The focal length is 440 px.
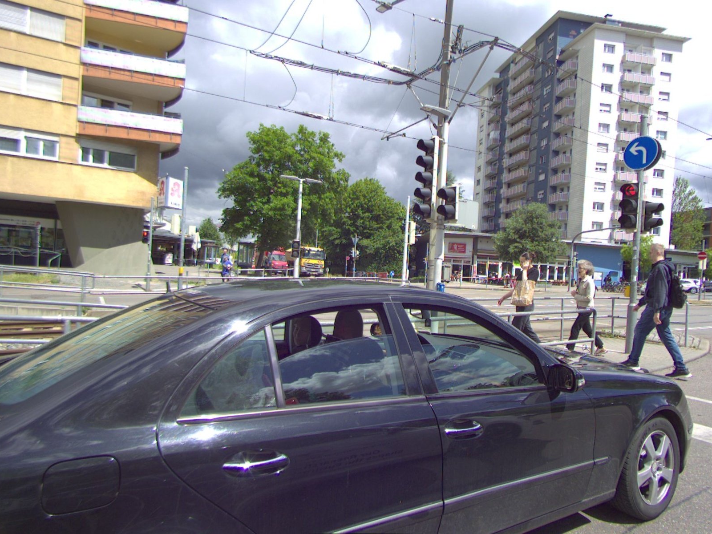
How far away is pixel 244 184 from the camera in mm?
28991

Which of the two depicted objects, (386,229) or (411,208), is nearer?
(411,208)

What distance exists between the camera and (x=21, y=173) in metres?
21.0

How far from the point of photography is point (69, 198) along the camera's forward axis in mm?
22968

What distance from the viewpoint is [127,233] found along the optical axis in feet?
79.3

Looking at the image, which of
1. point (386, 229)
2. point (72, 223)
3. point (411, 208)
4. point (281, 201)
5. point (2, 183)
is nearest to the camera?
point (411, 208)

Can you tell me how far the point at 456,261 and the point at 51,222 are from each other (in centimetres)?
4590

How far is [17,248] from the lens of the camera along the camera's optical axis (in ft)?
79.3

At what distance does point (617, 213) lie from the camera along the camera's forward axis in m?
8.02

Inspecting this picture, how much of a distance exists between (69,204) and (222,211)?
425 inches

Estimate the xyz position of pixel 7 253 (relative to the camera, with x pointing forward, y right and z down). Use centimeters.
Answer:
(2407, -1891, -69)

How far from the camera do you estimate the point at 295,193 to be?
2959 cm

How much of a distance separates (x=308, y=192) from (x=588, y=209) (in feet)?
159

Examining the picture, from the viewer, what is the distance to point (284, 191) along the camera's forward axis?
1181 inches

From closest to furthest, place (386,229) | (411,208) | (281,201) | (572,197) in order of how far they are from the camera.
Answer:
(411,208) < (281,201) < (386,229) < (572,197)

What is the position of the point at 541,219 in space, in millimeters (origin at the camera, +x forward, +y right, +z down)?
(48660, 20682, -5108)

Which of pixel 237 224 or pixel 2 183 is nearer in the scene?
pixel 2 183

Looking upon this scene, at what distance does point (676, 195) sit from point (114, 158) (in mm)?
89804

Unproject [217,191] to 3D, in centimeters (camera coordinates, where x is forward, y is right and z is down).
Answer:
(2947, -924, -487)

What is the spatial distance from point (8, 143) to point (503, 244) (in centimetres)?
4401

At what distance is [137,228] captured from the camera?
24.4m

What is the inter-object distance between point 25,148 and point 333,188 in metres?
17.8
